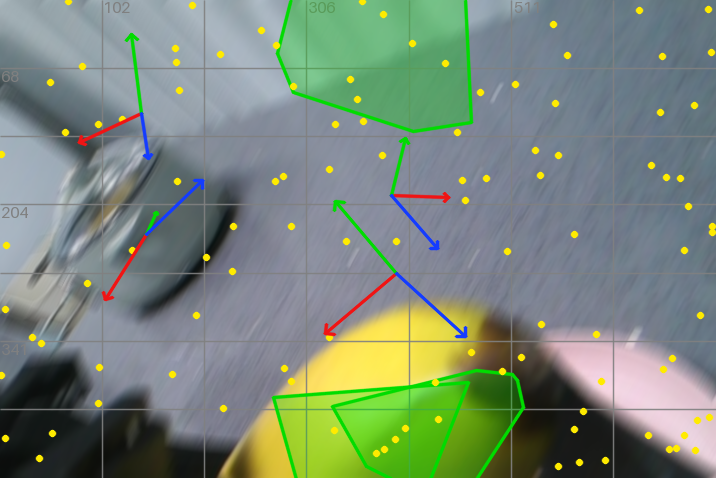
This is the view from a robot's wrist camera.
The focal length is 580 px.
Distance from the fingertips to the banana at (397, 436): 0.034 meters.
